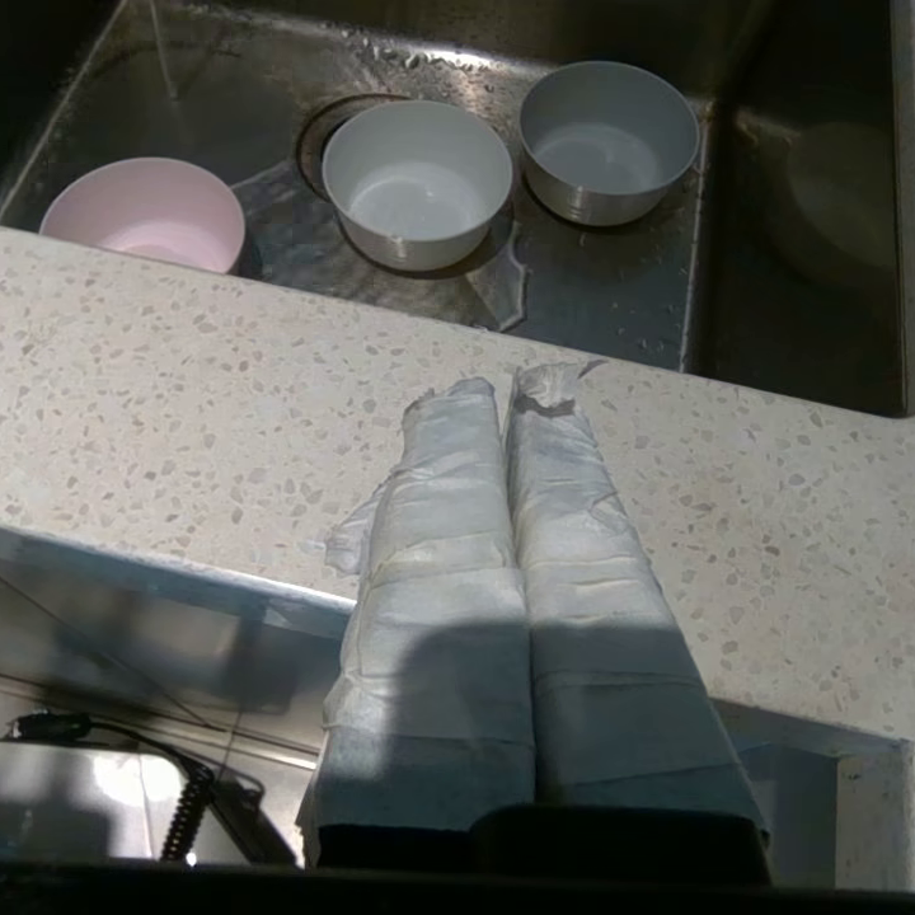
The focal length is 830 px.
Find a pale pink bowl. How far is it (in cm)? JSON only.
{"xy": [145, 207], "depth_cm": 53.2}
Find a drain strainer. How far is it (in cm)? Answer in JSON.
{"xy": [315, 135], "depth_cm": 59.0}
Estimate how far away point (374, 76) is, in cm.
61.4
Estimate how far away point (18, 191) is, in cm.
56.2
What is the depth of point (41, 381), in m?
0.236
